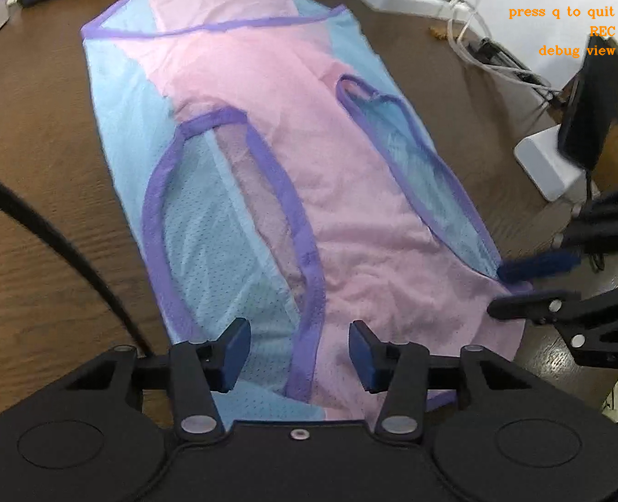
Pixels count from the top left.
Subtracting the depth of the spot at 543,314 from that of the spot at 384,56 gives 15.6 centimeters.
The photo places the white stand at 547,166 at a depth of 29.1 centimeters.
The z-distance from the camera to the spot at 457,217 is 25.8 centimeters.
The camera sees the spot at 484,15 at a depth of 63.9 centimeters.
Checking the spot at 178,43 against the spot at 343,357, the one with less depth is the spot at 343,357.
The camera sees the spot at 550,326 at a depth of 24.4 centimeters.
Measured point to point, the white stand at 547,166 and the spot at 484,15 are 64.9 centimeters apart.
